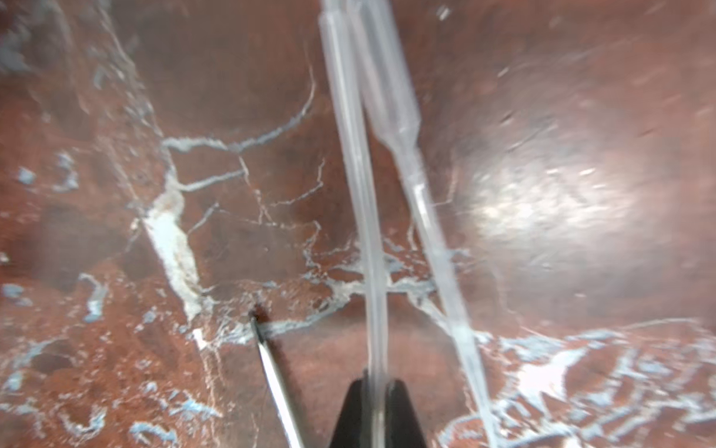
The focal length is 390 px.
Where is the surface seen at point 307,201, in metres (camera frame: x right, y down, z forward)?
(-0.013, -0.006, 0.109)

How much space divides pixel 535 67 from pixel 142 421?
0.536ft

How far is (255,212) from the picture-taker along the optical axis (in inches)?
4.39

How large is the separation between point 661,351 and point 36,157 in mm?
187

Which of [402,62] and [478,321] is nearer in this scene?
[402,62]

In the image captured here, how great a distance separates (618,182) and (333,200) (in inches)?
2.98

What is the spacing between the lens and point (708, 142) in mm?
94

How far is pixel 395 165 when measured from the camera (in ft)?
0.34

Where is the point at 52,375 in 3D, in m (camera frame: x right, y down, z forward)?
(-0.101, 0.046, 0.143)

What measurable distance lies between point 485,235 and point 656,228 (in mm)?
46

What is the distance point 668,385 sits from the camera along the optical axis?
12.7 cm

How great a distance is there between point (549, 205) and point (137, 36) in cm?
11.2

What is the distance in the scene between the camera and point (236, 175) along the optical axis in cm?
10.7

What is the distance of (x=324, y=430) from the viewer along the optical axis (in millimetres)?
144

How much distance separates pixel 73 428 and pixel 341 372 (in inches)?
3.89

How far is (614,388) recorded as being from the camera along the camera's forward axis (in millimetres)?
129

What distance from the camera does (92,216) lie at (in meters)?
0.12

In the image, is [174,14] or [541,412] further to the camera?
[541,412]

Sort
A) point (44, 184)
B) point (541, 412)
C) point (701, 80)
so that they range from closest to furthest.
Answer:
point (701, 80), point (44, 184), point (541, 412)

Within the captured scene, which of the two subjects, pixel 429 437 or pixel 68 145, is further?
pixel 429 437

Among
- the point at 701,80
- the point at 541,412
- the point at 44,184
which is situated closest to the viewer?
the point at 701,80

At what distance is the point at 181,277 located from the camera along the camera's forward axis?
12.3 centimetres

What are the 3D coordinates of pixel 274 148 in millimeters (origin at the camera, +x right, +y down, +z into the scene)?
(-22, -19, 103)
